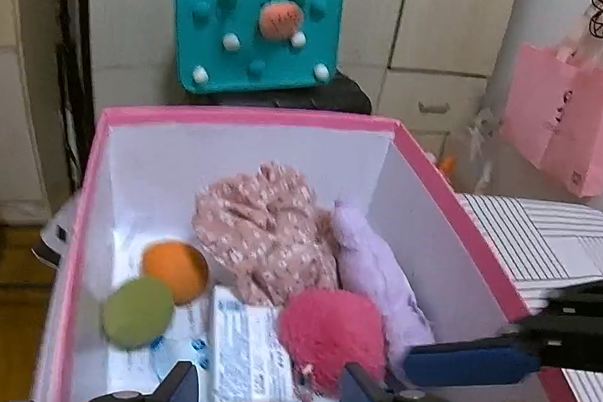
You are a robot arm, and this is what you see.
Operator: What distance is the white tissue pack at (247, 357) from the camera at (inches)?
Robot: 9.6 in
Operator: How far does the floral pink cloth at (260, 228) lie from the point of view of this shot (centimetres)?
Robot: 26.7 cm
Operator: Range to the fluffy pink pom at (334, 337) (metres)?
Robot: 0.243 m
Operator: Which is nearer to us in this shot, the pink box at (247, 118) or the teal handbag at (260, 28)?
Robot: the pink box
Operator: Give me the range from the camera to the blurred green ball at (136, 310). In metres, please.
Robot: 0.266 m
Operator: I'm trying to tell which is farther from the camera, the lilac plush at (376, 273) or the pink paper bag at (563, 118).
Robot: the pink paper bag
